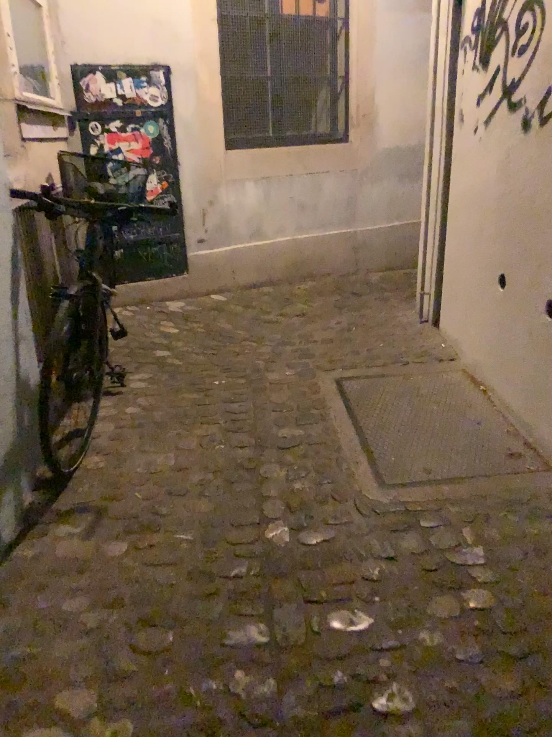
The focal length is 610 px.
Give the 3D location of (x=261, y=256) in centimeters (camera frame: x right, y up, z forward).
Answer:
(-9, 75, 439)

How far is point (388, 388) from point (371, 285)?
73.2 inches

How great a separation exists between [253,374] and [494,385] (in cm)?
114

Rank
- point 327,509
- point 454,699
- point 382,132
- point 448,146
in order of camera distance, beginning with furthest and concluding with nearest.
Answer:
point 382,132, point 448,146, point 327,509, point 454,699

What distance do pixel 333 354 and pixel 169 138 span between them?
5.59ft

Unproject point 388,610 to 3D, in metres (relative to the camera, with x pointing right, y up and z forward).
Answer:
(0.31, -0.68, 1.68)

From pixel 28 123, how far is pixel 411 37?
292 cm

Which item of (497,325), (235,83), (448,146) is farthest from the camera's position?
(235,83)

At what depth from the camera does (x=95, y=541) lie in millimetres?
1927

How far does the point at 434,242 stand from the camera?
3436 millimetres

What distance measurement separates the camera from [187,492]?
2186mm

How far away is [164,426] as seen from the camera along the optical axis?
8.52 ft

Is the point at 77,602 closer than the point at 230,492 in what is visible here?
Yes

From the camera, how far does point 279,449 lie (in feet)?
8.00

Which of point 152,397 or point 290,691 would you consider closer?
point 290,691

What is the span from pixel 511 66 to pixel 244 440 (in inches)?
70.0

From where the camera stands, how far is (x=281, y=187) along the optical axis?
4.35 m

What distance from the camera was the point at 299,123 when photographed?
4.38 metres

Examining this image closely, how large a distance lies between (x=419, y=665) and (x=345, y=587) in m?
0.31

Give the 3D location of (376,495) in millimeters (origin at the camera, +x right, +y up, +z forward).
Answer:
(353, -466, 2125)

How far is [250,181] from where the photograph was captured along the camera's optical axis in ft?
13.8

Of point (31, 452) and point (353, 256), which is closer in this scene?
point (31, 452)

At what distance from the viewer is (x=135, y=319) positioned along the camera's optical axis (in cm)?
375
